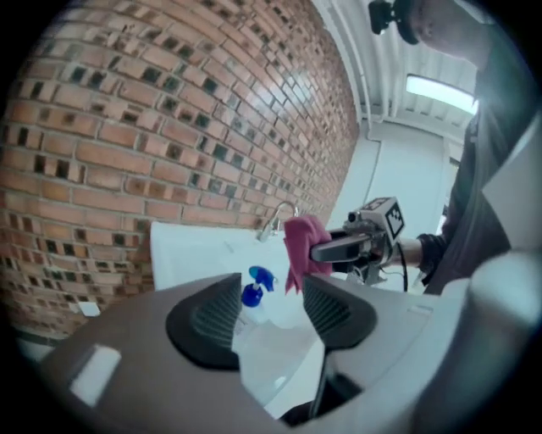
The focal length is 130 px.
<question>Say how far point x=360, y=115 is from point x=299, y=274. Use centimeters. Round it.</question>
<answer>About 241 cm, straight-line.</answer>
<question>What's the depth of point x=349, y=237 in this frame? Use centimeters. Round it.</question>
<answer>Estimated at 19 cm.</answer>
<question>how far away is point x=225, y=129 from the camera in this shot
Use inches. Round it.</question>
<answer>Point x=225, y=129 sits about 15 in away.</answer>
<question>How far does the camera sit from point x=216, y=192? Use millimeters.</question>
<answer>I'd say 464 mm.</answer>
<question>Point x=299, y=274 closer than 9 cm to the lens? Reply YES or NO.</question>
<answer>NO.</answer>
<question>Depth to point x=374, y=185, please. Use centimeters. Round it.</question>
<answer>Point x=374, y=185 sits about 144 cm away.</answer>
